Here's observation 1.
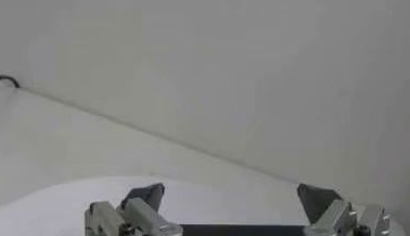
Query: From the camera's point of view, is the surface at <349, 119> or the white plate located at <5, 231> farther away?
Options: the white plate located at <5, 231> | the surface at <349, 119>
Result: the surface at <349, 119>
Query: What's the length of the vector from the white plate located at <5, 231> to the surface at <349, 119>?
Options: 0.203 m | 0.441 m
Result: 0.441 m
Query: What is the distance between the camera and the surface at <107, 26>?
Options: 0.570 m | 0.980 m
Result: 0.570 m
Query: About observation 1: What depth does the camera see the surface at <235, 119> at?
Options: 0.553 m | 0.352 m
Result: 0.553 m
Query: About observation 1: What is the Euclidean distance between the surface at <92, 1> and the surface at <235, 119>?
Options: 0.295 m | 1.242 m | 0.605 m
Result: 0.295 m
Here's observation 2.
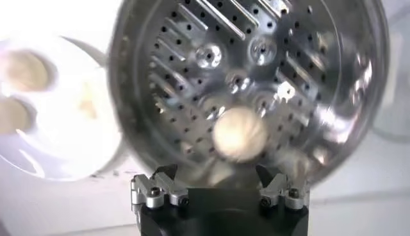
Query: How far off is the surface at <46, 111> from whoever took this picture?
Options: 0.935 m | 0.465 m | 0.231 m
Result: 0.465 m
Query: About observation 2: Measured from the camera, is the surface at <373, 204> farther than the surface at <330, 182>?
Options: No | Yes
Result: No
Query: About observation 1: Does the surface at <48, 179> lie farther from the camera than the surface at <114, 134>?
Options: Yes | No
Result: No
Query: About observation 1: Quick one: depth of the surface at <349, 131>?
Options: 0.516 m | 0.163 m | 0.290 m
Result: 0.516 m
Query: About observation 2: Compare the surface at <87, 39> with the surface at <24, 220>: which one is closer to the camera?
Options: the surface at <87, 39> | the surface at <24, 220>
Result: the surface at <87, 39>
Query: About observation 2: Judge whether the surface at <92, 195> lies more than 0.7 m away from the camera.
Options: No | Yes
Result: No
